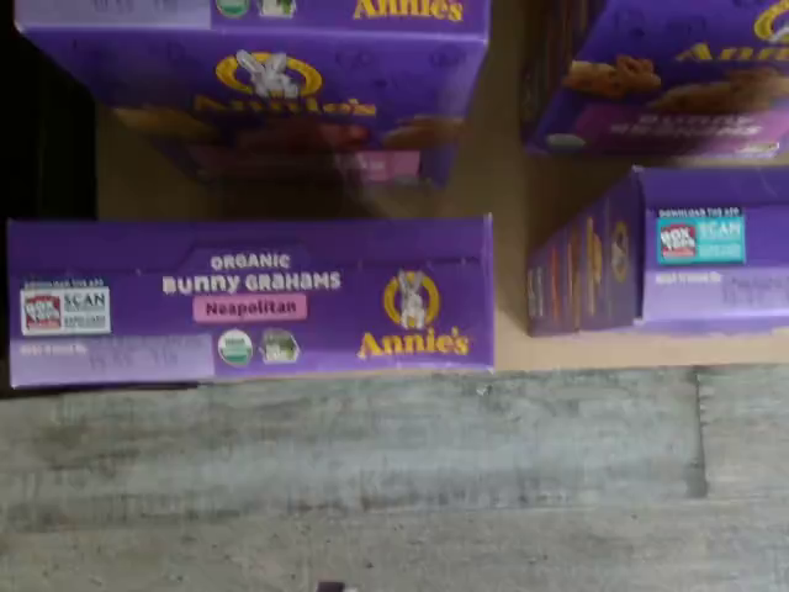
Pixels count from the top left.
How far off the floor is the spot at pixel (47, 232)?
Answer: 27.6 centimeters.
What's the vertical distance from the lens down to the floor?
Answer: 48.1 centimeters.
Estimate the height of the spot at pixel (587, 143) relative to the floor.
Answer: 10.0 centimeters.
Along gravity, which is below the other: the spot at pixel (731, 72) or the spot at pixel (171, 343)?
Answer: The spot at pixel (731, 72).
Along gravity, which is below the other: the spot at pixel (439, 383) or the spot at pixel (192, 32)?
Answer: The spot at pixel (439, 383).
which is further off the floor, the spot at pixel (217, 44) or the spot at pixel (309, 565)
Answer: The spot at pixel (217, 44).
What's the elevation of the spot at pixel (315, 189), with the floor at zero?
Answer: 8.2 centimeters.
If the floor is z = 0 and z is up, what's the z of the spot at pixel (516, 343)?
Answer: 7.1 centimeters.
